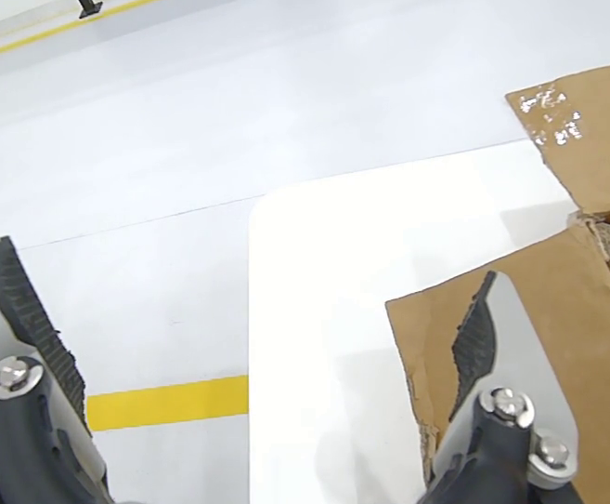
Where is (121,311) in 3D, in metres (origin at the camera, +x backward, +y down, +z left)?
(-1.300, 0.179, 0.556)

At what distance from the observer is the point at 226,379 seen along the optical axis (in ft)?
3.730

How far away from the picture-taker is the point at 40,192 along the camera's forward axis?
167.6 centimetres

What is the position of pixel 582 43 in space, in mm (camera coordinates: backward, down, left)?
(-1633, -732, -974)

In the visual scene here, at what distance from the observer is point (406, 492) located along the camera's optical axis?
32.9 centimetres

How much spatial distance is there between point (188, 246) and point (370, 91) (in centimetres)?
87.7

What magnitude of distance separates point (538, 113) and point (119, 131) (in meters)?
1.819

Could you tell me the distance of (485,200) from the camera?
466 mm

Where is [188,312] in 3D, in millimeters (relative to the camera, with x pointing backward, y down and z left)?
(-1264, 176, 334)

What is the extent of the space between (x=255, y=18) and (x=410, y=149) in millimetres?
1190

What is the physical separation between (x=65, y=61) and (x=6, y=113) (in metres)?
0.438

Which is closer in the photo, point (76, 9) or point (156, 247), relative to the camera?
point (156, 247)

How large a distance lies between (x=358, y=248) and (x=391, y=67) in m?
1.470

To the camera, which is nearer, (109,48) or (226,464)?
(226,464)

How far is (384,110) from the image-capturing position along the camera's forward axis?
1.594 m

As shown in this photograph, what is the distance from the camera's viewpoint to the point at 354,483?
337 mm

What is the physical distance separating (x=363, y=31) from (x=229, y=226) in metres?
1.090

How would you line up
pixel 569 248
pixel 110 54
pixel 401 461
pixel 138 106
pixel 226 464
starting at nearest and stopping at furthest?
pixel 569 248 < pixel 401 461 < pixel 226 464 < pixel 138 106 < pixel 110 54

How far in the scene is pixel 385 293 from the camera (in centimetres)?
42.6

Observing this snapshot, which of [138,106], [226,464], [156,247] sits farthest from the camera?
[138,106]

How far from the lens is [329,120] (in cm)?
161.6

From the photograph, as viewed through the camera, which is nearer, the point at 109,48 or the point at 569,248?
the point at 569,248

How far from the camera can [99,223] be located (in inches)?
59.80
